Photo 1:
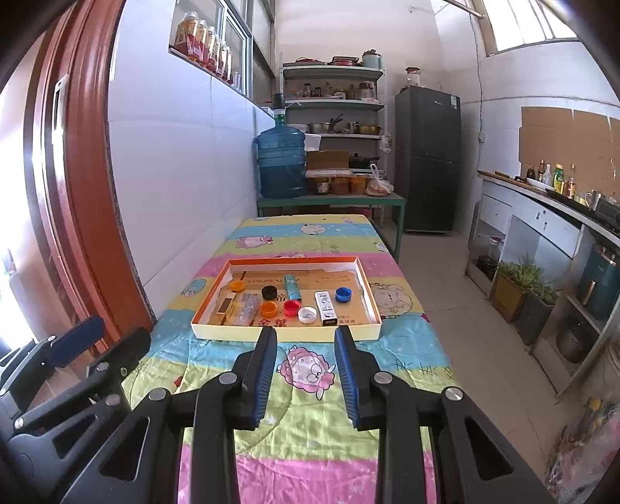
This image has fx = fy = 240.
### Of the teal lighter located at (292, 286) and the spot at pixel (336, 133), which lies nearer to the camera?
The teal lighter located at (292, 286).

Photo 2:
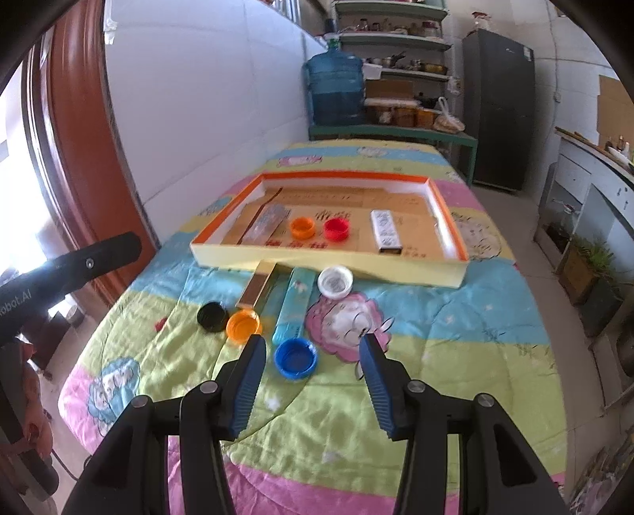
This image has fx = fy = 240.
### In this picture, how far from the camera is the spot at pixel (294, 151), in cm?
67.5 cm.

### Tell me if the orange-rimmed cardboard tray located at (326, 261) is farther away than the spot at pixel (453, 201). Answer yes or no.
No.

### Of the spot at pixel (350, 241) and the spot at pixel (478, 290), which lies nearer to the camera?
The spot at pixel (478, 290).

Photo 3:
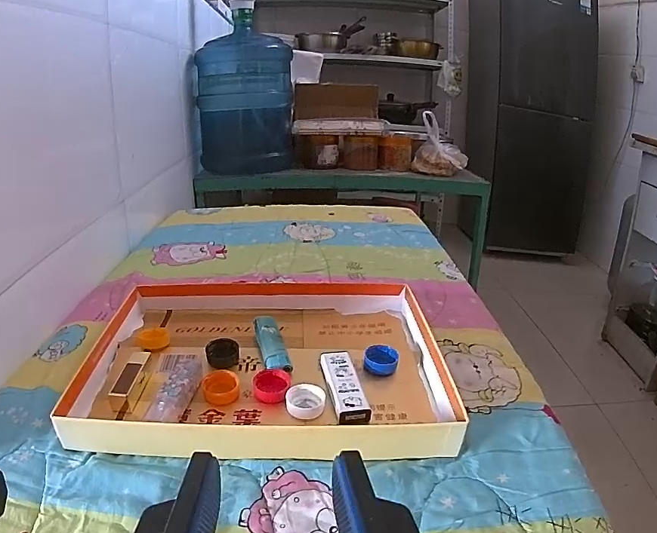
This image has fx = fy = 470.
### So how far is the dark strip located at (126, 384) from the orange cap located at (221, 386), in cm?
8.0 cm.

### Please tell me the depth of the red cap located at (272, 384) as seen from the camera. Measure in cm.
37.6 cm.

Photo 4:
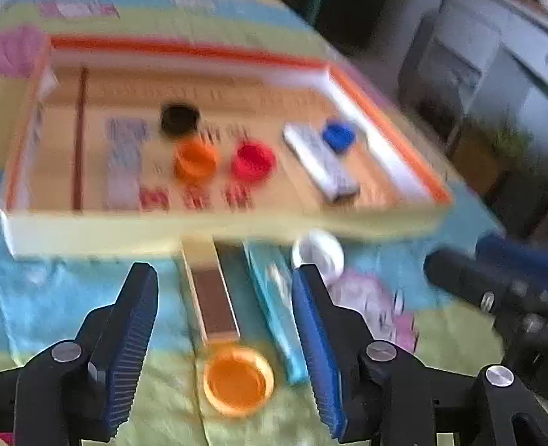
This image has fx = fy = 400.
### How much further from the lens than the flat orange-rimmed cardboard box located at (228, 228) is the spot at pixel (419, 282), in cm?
5.0 cm.

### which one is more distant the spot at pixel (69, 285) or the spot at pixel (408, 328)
The spot at pixel (408, 328).

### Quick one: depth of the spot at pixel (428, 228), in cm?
30.2 cm.

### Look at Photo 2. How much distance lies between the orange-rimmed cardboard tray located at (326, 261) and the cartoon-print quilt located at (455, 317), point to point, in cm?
13.3 cm.

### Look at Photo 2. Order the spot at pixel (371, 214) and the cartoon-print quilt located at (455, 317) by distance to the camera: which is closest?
The cartoon-print quilt located at (455, 317).

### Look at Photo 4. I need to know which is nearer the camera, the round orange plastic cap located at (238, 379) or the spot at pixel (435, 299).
The round orange plastic cap located at (238, 379).

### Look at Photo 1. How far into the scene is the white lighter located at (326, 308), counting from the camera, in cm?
40.7 cm.

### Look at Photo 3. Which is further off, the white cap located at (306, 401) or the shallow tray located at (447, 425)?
The white cap.

